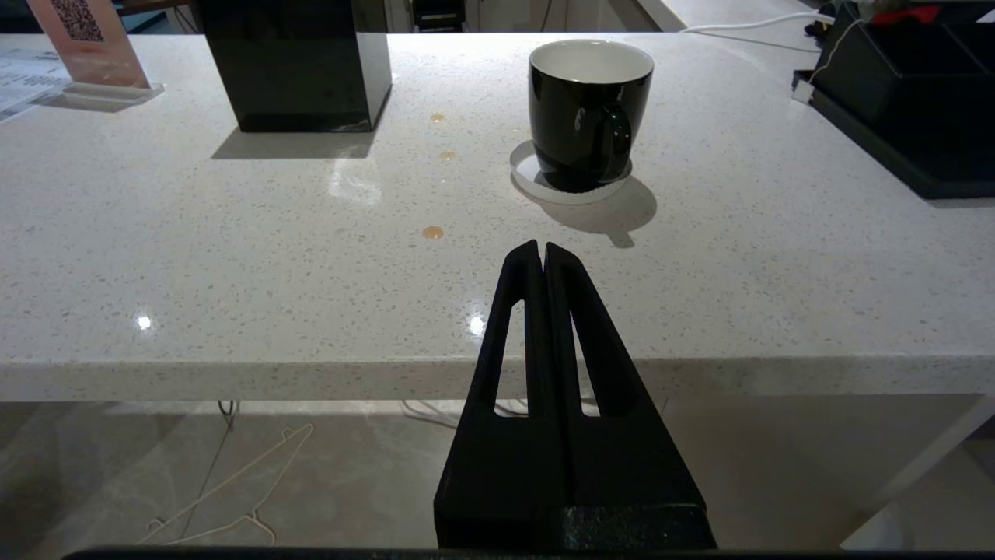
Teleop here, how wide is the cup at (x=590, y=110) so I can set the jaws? 8.4 centimetres
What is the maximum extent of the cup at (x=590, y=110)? 12.0 centimetres
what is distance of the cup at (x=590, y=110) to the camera 34.6 centimetres
